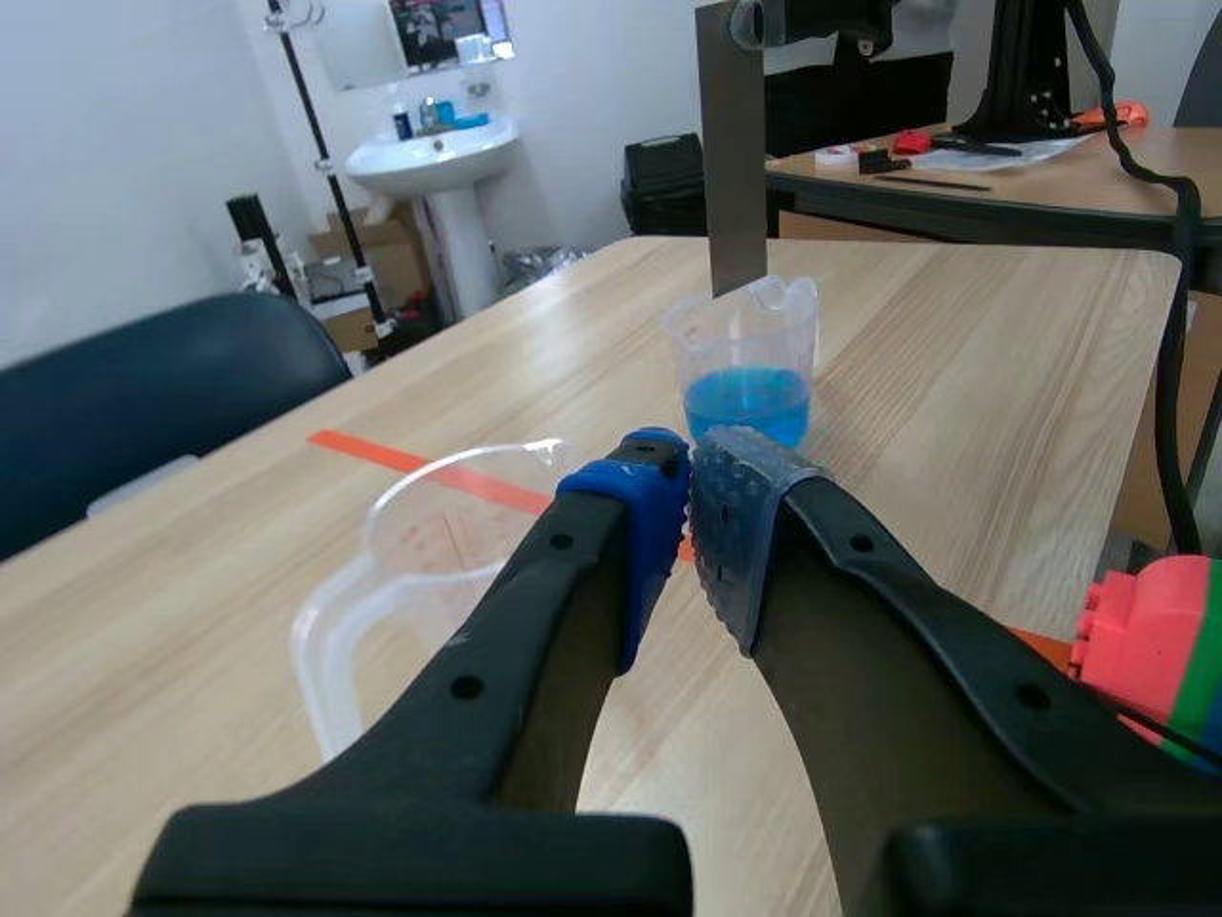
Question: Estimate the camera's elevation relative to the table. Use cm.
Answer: 24.6

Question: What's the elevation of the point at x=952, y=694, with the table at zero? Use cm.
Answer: 19.2

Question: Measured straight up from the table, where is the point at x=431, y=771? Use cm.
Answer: 19.8

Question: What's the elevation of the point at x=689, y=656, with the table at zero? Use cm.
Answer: 0.0

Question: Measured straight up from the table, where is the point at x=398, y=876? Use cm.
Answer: 20.7

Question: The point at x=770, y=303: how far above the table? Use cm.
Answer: 7.6

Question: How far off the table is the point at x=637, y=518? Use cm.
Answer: 18.8

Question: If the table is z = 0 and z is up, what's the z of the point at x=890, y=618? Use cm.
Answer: 19.1

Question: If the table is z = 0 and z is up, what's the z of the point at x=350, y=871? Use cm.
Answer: 20.7

